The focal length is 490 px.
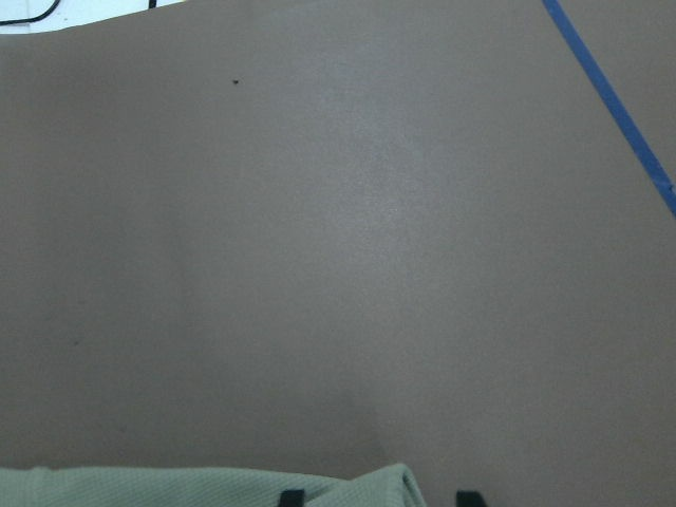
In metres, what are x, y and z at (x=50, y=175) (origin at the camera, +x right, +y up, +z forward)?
(-0.173, 0.045, 0.291)

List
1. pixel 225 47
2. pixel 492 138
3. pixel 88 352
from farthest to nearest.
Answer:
pixel 225 47, pixel 492 138, pixel 88 352

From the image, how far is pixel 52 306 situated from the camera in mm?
262

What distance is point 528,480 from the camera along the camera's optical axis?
0.744 ft

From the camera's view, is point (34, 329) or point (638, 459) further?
point (34, 329)

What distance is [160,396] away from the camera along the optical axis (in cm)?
24.3

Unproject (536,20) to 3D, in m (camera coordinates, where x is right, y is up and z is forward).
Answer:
(0.130, 0.153, 0.323)

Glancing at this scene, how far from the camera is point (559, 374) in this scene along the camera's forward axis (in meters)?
0.243

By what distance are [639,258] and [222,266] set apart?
0.741ft

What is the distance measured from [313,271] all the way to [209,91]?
14.0 centimetres

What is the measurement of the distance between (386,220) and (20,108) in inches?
9.57

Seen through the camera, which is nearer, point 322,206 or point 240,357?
point 240,357

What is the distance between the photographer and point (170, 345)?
0.828 ft

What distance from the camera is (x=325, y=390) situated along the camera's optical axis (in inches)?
9.51

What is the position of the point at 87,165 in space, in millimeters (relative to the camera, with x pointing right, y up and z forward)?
(-151, 52, 293)

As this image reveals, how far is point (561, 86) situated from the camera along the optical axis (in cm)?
30.4

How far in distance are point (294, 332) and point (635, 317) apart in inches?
6.94

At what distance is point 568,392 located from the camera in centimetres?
24.0

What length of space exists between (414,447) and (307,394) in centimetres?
5.7

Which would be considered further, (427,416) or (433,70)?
(433,70)

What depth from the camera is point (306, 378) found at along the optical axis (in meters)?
0.244

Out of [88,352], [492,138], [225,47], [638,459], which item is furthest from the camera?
[225,47]

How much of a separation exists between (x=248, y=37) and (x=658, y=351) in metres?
0.304
